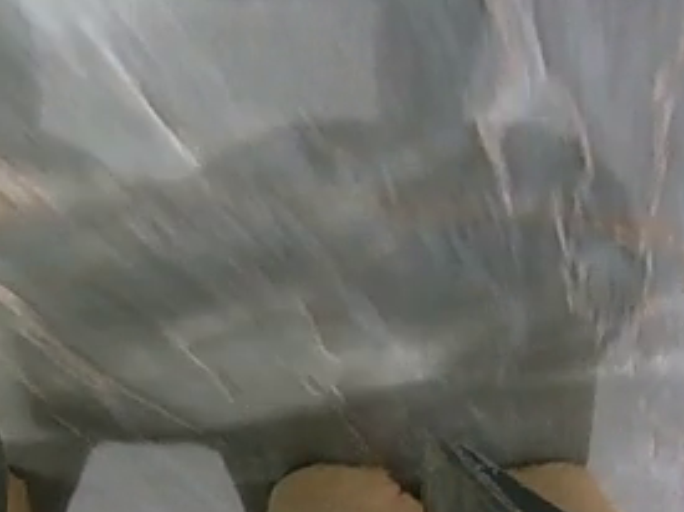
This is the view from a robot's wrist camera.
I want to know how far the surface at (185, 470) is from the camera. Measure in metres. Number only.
0.18
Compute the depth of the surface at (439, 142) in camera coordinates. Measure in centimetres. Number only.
11
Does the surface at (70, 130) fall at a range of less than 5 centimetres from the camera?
Nope.
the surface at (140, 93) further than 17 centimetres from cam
Nope.
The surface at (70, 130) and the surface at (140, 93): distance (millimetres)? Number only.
10
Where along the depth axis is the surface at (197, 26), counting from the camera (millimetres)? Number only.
98
